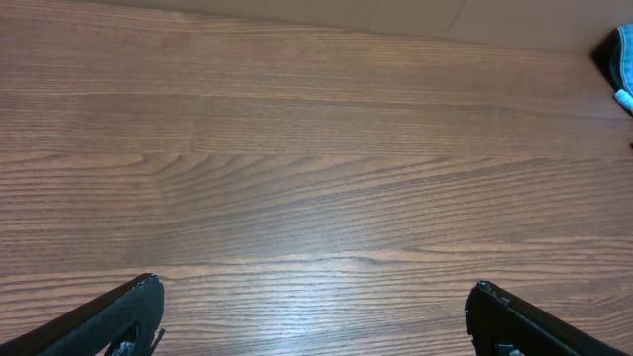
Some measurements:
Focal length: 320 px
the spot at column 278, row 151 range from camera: 38.0 cm
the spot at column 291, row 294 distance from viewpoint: 30.2 cm
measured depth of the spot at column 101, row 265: 28.1 cm
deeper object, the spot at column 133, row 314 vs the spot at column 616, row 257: the spot at column 616, row 257
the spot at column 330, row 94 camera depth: 44.5 cm
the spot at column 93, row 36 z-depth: 41.3 cm
